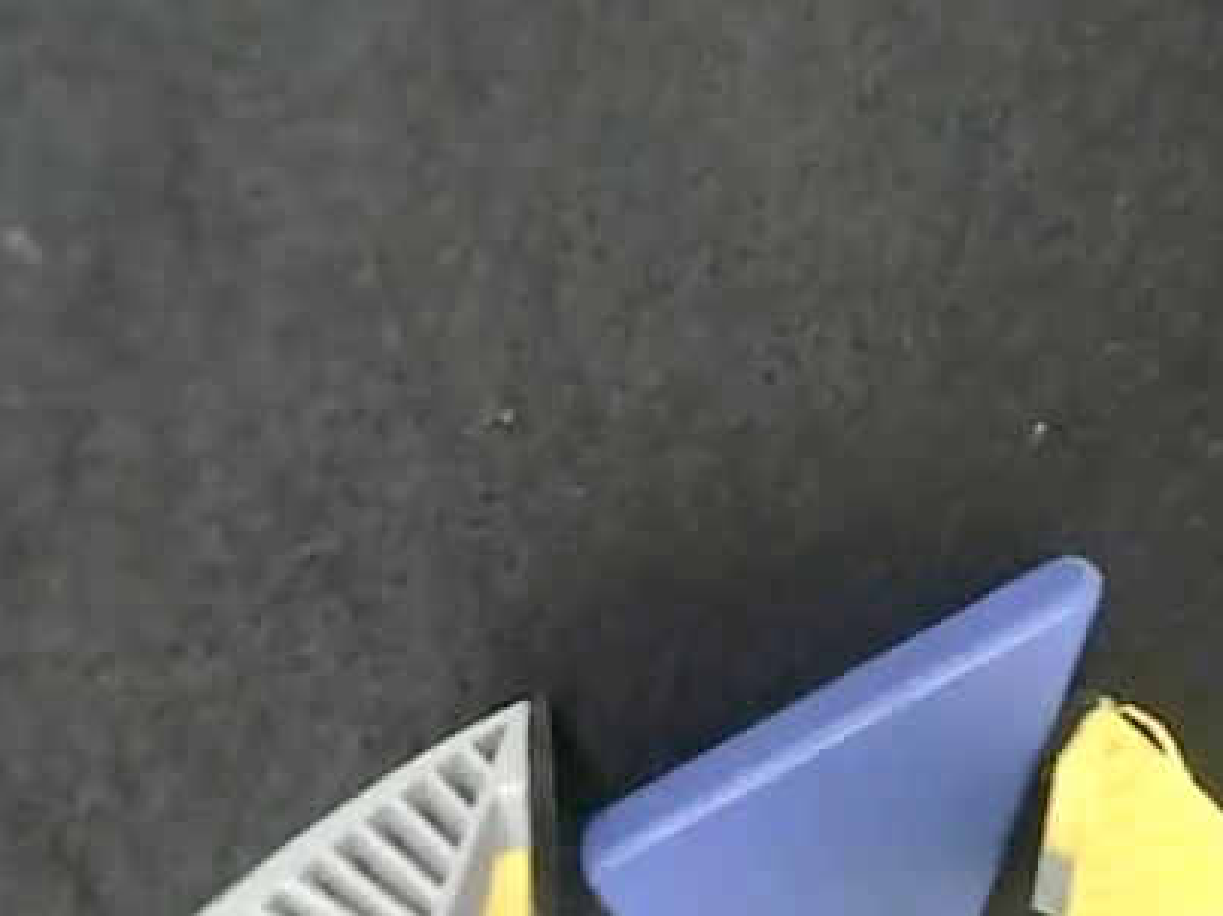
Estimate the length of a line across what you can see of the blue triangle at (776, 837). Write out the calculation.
True size: about 2.9 cm
Edges: (646, 789), (979, 912)
Apparent size = sqrt((979 - 646)^2 + (912 - 789)^2) = 355 px
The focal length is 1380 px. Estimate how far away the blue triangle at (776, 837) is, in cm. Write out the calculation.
Depth = focal length * true size / apparent size = 1380 * 2.9 / 355 = 11.3 cm
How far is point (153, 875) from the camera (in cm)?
11.4
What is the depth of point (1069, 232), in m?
0.100
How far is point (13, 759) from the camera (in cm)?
11.0
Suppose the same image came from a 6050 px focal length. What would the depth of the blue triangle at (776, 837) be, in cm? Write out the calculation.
Depth = focal length * true size / apparent size = 6050 * 2.9 / 355 = 49.4 cm
